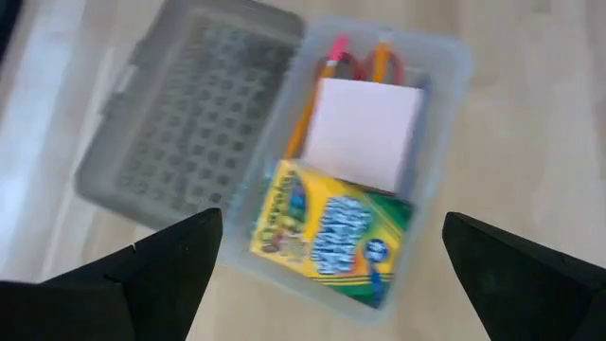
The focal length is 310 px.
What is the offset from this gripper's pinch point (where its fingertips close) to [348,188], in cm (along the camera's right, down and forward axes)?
(1.8, -0.9, 9.4)

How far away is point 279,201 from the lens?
0.218m

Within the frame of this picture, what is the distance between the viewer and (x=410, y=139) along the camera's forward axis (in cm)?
24.7

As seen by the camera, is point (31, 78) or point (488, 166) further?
point (31, 78)

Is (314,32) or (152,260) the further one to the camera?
(314,32)

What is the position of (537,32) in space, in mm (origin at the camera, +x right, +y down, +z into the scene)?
(196, -119, 257)

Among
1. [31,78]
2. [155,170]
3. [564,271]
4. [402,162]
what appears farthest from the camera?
[31,78]

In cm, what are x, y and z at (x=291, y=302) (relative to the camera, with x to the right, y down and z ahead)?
(-1.2, 10.3, 24.4)

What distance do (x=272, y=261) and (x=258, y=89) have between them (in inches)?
6.38

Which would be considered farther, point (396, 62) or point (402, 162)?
point (396, 62)

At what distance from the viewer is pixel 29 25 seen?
38.7 cm

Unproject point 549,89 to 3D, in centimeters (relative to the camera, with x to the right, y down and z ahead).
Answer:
(19.6, -6.7, 24.4)

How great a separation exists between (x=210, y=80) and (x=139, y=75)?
0.292 feet

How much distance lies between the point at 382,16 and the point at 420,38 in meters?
0.071

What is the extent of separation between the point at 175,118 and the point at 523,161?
12.22 inches

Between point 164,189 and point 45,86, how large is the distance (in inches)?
8.60

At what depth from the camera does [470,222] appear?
9.3cm

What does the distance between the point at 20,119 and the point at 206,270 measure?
1.335ft

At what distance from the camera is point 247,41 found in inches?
12.18

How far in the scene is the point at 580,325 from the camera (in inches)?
2.33

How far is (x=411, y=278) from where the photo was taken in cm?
23.1

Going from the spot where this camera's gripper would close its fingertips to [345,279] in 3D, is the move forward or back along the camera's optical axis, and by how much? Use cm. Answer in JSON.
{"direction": "forward", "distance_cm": 8.8}

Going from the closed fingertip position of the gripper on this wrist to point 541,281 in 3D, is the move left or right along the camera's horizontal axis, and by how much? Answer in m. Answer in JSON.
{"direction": "right", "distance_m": 0.042}

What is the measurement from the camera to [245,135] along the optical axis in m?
0.284

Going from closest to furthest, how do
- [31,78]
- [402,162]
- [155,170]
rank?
1. [402,162]
2. [155,170]
3. [31,78]

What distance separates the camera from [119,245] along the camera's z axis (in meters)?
0.287

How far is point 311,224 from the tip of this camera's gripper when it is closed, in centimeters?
9.9
